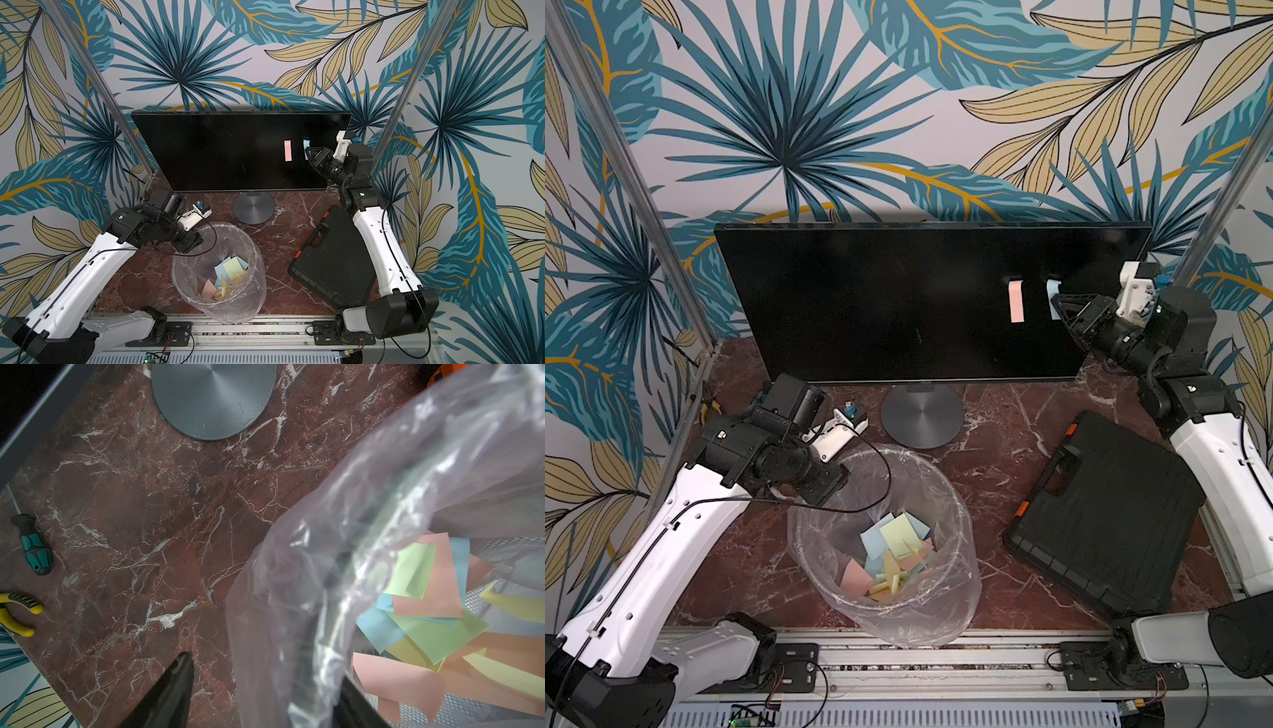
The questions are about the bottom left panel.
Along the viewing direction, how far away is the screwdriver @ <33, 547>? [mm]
331
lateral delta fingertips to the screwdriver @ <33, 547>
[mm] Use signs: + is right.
-350
